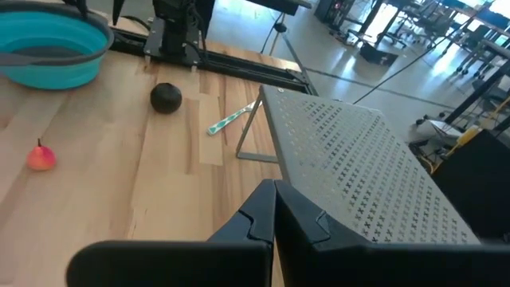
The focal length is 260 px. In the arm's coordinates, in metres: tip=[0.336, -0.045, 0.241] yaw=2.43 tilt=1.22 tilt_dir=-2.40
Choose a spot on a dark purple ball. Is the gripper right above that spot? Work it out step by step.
Dark purple ball: pixel (165, 92)
Spot straight below the gripper: below the picture
Offset right in the picture ≈ -0.113 m
Offset up in the picture ≈ 0.347 m
Picture right, in the arm's axes = (cos(yaw), sin(yaw)) = (cos(2.43), sin(2.43)) = (-0.757, 0.653)
Picture up, in the arm's axes = (-sin(yaw), cos(yaw)) = (-0.653, -0.757)
Move = offset right · picture right + offset up · picture up = -0.113 · (-0.757, 0.653) + 0.347 · (-0.653, -0.757) = (-0.141, -0.336) m
Goal = tip + move = (0.336, -0.045) + (-0.141, -0.336) = (0.195, -0.381) m
Distance to move = √((-0.141)² + (-0.336)²) = 0.364 m
Lined up (within 0.02 m)? 0.364 ≥ 0.02, so no
